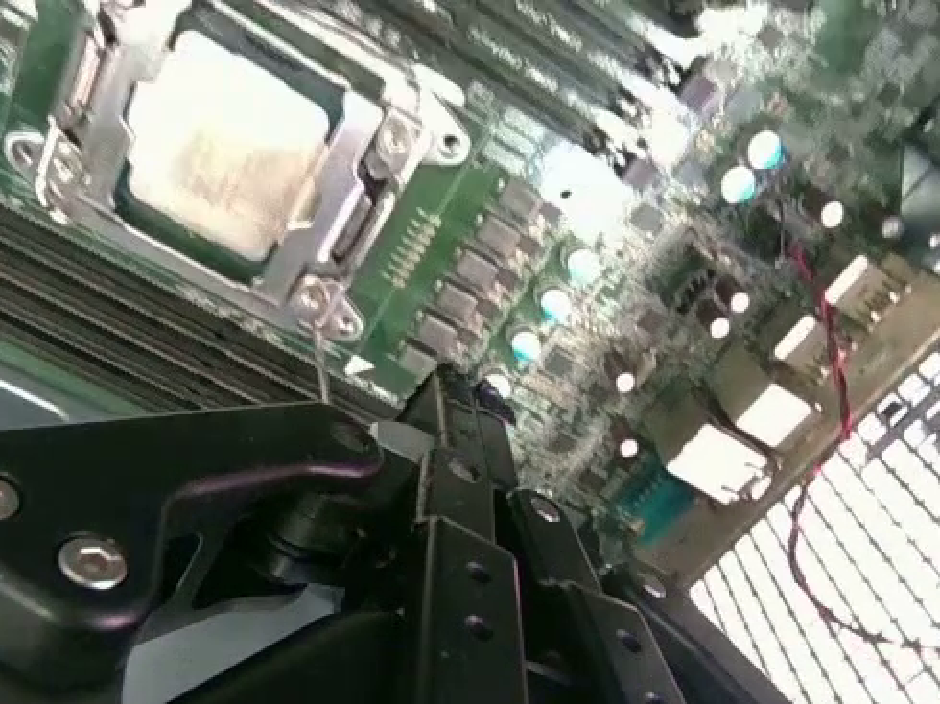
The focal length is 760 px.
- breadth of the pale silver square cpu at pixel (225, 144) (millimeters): 45
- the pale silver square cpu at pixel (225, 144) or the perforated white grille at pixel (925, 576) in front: perforated white grille
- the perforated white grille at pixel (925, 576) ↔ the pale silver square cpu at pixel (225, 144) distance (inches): 7
